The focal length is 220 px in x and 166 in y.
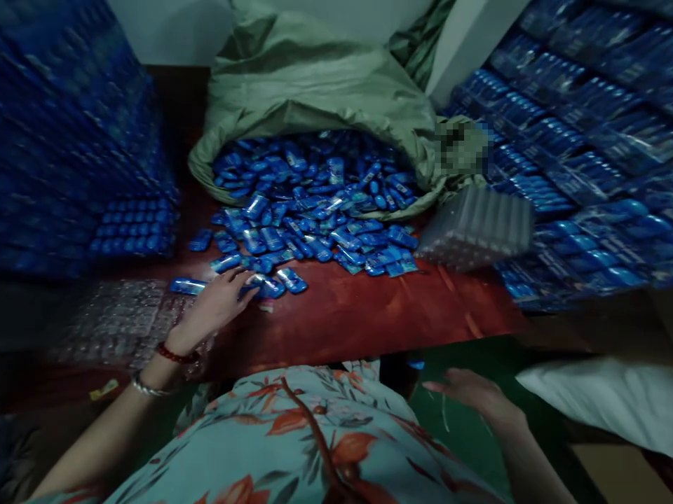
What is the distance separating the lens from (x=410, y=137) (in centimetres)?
41.2

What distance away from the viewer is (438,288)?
0.494 m

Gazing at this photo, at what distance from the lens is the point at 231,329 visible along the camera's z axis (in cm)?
38.4

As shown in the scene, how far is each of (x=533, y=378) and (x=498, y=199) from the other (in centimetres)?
117.5

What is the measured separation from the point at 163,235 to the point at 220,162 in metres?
0.233

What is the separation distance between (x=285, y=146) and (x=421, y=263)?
0.451 meters

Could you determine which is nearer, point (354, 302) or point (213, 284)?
point (213, 284)

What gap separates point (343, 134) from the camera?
1.600 feet

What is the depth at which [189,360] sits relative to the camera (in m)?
0.270

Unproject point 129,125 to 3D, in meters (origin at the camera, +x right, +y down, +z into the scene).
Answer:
(-0.350, -0.284, 0.333)

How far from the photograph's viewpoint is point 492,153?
21.91 inches

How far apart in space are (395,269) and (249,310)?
0.316 metres

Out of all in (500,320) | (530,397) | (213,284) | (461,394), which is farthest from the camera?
(530,397)

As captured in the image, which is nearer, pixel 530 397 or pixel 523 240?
pixel 523 240

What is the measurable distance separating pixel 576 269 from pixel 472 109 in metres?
0.548

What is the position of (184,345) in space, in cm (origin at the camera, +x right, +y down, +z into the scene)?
(-18.6, 15.2, 25.1)

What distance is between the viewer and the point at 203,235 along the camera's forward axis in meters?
0.457

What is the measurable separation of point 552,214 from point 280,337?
0.582m

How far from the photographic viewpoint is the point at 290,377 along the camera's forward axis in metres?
0.303

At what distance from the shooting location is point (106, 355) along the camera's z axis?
31.4 cm

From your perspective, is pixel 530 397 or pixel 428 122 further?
pixel 530 397

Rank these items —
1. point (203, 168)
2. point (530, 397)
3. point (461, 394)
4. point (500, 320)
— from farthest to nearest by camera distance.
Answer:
1. point (530, 397)
2. point (500, 320)
3. point (203, 168)
4. point (461, 394)

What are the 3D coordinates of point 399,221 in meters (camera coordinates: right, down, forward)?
(0.144, -0.094, 0.540)
